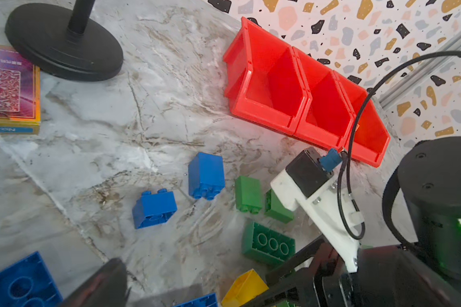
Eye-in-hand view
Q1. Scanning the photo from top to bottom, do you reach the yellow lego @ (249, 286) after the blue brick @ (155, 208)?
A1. Yes

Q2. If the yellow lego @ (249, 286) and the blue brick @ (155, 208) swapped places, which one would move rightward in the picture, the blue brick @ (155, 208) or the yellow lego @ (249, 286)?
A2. The blue brick

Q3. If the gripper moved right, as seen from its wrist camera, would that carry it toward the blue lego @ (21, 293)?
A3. No

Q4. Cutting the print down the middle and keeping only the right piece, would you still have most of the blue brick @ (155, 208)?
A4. No

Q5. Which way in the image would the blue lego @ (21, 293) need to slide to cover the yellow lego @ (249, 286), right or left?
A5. Right

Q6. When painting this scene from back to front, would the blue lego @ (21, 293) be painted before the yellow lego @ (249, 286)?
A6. No

